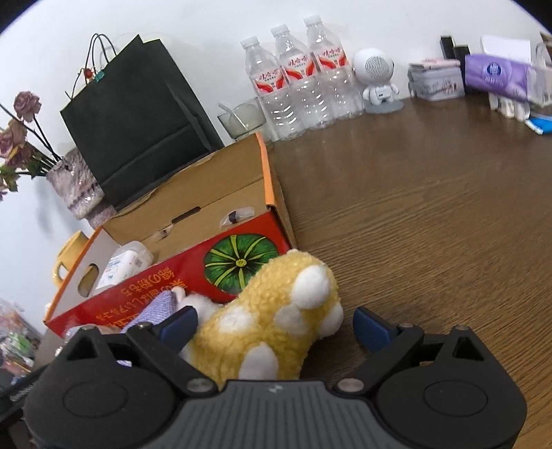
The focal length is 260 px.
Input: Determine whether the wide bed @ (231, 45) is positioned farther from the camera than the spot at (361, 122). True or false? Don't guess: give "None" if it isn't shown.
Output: None
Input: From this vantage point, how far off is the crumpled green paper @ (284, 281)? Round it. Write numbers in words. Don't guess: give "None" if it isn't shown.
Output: None
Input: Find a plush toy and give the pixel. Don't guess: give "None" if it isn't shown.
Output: (273, 331)
